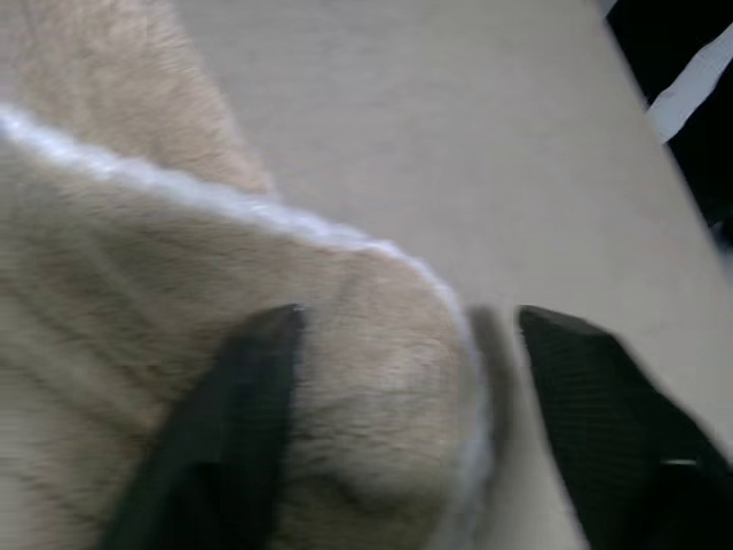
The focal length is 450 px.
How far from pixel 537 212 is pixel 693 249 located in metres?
0.047

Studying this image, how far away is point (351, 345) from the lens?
0.323 ft

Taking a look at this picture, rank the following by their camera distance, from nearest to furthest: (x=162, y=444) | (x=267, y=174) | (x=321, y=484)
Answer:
1. (x=162, y=444)
2. (x=321, y=484)
3. (x=267, y=174)

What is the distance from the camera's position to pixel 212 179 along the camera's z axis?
10.3cm

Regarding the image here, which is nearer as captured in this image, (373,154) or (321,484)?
(321,484)

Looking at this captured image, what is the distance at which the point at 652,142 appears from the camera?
14.5 centimetres

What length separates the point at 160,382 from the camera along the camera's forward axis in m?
0.080

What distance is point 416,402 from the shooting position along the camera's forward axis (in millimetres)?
94

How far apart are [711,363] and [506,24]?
0.128m

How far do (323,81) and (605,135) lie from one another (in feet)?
0.295

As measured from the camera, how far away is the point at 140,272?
0.086m

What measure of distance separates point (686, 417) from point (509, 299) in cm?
4.6

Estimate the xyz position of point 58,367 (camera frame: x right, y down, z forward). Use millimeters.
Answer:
(-53, 15, 76)

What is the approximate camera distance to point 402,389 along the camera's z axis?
9.5 cm

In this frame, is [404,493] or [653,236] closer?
[404,493]

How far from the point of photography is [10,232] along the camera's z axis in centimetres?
8.4

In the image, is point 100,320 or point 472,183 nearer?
point 100,320

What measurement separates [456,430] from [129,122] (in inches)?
4.02

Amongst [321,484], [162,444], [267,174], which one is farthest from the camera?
[267,174]

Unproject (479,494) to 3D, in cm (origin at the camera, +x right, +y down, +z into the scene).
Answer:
(2.3, 4.4, 9.1)

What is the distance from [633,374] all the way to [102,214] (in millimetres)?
101

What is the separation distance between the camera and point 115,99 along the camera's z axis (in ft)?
0.352

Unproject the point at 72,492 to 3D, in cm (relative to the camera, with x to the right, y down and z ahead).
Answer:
(-4.6, 3.4, 7.0)
